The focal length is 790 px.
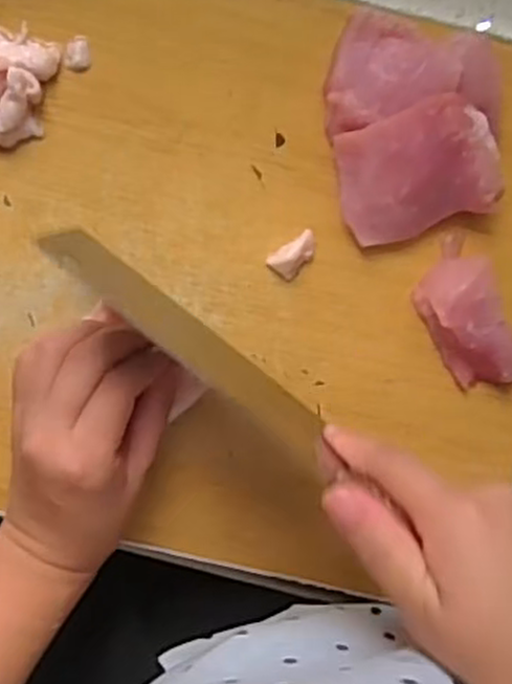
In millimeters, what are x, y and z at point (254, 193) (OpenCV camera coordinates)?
(-1, -75, 397)

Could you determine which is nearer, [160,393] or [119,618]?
[160,393]

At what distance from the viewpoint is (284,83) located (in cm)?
39.0

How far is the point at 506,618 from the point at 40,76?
30.1 centimetres

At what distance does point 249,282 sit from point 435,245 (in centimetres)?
9.6

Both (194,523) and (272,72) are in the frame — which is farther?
(194,523)

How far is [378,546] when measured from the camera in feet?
0.967

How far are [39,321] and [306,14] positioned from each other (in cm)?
20.2

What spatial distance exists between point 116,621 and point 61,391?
151 mm

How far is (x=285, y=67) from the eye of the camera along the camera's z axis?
15.29 inches

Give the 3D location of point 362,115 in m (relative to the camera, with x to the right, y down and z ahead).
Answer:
(0.050, -0.108, 0.380)

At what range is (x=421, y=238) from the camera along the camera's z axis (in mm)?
411

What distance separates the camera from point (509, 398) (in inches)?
16.89

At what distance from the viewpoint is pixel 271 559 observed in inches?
17.37

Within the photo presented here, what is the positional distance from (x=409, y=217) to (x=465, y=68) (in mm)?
74

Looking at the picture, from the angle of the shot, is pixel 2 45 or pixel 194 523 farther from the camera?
pixel 194 523

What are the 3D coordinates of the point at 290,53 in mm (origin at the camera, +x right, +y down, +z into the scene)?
(17, -142, 387)

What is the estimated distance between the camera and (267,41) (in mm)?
386

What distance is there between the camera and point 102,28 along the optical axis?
1.238ft

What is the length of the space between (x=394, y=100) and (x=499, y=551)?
0.209 metres

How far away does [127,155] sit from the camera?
1.272ft
